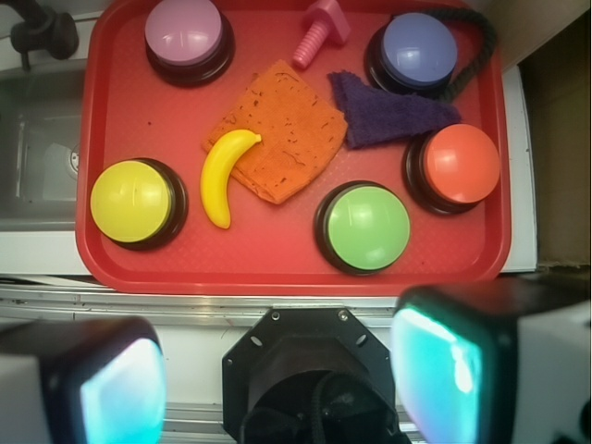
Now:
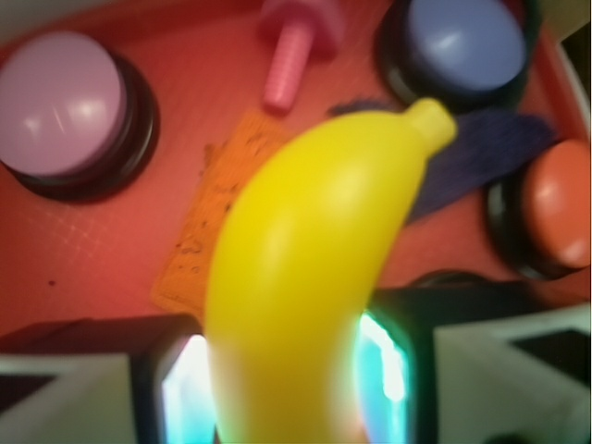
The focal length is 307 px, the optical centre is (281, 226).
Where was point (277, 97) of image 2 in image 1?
[300, 57]
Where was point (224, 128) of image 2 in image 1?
[267, 68]
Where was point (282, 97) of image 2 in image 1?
[303, 58]
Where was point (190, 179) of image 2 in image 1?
[240, 90]
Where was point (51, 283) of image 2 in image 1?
[149, 123]
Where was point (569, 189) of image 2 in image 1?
[452, 150]
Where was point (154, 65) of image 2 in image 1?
[239, 25]
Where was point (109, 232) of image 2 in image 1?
[189, 105]
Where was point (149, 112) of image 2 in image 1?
[230, 48]
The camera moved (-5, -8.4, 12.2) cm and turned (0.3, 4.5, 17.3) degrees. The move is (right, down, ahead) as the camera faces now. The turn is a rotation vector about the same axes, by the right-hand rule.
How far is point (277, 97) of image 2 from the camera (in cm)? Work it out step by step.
Same point in image 1: (300, 57)
Lens distortion: small
Corrected for the turn = (300, 57) rotated by (-0.3, -4.5, -17.3) degrees = (225, 64)
Disparity in x = 225 - 277 = -52 px
Pixels from centre = 225 - 281 = -56 px
Depth = (focal length × move right - pixels from centre × move ahead) / disparity = (307 × (-5) - (-56) × 12.2) / (-52) = (-1535 - (-683.2)) / (-52) = -851.8 / (-52) = 16.4 cm
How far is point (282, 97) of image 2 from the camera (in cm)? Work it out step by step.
Same point in image 1: (303, 58)
Lens distortion: small
Corrected for the turn = (303, 58) rotated by (-0.3, -4.5, -17.3) degrees = (228, 64)
Disparity in x = 228 - 282 = -54 px
Pixels from centre = 228 - 281 = -53 px
Depth = (focal length × move right - pixels from centre × move ahead) / disparity = (307 × (-5) - (-53) × 12.2) / (-54) = (-1535 - (-646.6)) / (-54) = -888.4 / (-54) = 16.5 cm
